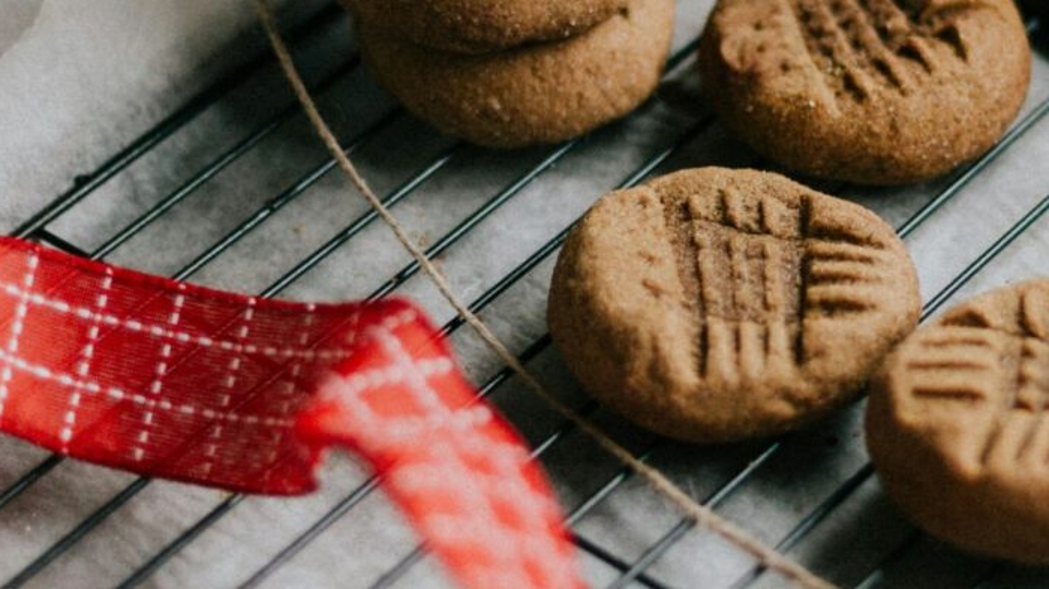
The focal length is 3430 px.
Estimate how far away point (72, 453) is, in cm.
57.0
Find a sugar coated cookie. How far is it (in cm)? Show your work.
Location: (727, 303)
Edge pixels: (552, 307), (919, 293)
Size in the image = sqrt((919 - 552)^2 + (307 - 293)^2) = 367 px
Real size ≈ 6.2 cm
Distance = focal length * real size / size in the image = 3430 * 6.2 / 367 = 57.9 cm
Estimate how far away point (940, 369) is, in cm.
56.3
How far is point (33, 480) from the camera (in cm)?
57.6
